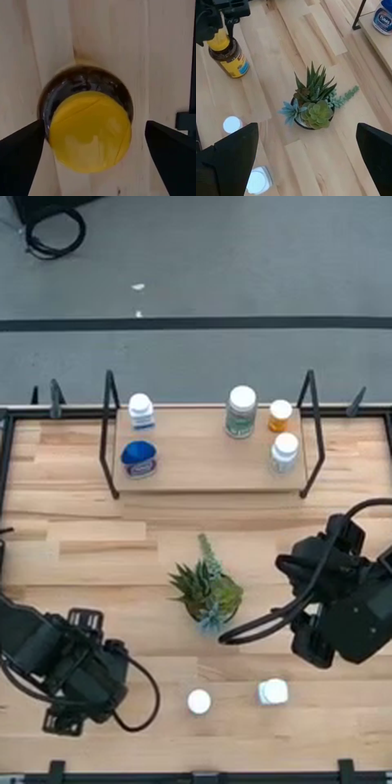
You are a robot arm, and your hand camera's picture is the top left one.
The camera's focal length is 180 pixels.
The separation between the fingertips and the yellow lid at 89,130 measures 1.8 cm.
